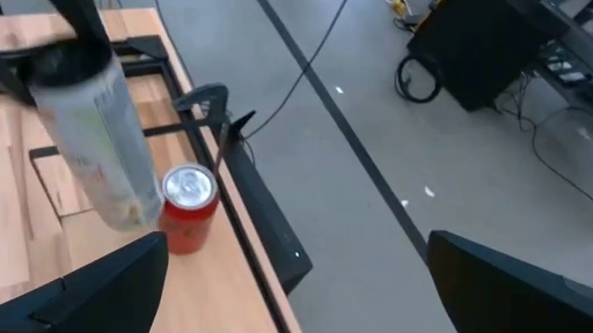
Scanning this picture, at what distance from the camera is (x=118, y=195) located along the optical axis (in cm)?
27.6

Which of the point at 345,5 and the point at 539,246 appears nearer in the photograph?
the point at 539,246

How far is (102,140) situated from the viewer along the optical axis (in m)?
0.229

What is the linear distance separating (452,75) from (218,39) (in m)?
1.412

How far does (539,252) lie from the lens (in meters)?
1.943

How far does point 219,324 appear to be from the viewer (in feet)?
1.406

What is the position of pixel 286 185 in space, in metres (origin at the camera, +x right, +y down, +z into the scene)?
(-0.048, 0.086, 1.691)

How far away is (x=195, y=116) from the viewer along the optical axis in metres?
0.625

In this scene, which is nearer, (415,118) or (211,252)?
(211,252)

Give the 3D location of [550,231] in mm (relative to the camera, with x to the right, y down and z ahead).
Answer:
(1314, 342, 2046)

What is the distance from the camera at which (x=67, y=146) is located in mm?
224

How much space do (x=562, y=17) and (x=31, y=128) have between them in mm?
2502

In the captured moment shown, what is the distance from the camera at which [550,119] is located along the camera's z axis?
262.9 cm

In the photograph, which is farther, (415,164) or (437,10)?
(437,10)

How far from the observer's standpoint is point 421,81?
94.57 inches

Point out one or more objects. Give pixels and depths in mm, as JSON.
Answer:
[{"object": "silver beverage can", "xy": [102, 133], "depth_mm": 226}, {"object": "red can", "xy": [187, 208], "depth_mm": 366}]

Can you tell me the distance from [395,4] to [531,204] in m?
1.643

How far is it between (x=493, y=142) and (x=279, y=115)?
1.312 m
